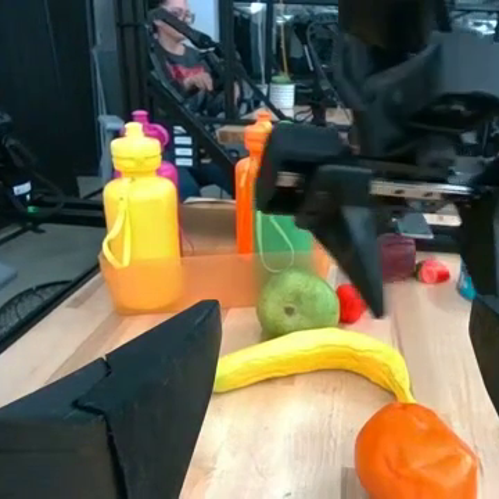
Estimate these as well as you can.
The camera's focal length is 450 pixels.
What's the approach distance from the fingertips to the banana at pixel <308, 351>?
Around 242 mm to go.
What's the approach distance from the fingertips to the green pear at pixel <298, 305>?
Around 278 mm to go.
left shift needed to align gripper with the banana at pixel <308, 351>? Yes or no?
Yes.
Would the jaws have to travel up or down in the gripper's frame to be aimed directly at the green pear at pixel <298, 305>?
Move the gripper down.
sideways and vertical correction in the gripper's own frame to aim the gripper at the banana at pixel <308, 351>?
You'd move 16 mm left and 170 mm down.
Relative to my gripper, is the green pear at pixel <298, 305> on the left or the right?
For the green pear at pixel <298, 305>, it's left.
